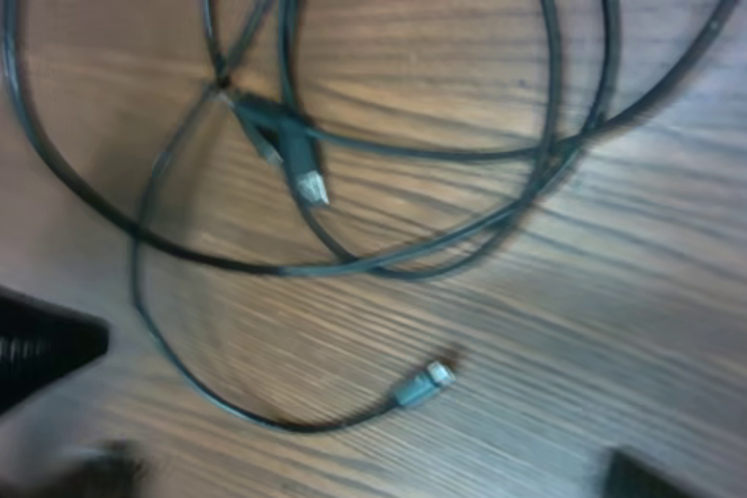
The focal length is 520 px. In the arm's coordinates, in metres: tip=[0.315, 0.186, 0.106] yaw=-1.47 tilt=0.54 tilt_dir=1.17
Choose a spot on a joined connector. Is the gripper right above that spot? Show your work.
Joined connector: pixel (434, 378)
Spot straight below the gripper: (517, 328)
Error right in the picture ≈ -0.032 m
Error up in the picture ≈ -0.026 m
Picture right, in the arm's axes = (cos(yaw), sin(yaw)) = (cos(-1.47), sin(-1.47)) = (0.101, -0.995)
Picture up, in the arm's axes = (-sin(yaw), cos(yaw)) = (0.995, 0.101)
Move = error right * picture right + error up * picture up = -0.032 * (0.101, -0.995) + (-0.026) * (0.995, 0.101) = (-0.029, 0.029) m
Target = tip + move = (0.315, 0.186) + (-0.029, 0.029) = (0.286, 0.215) m
Distance to move = sqrt((-0.029)^2 + 0.029^2) = 0.041 m
Lined up (within 0.02 m)? 0.041 >= 0.02, so no
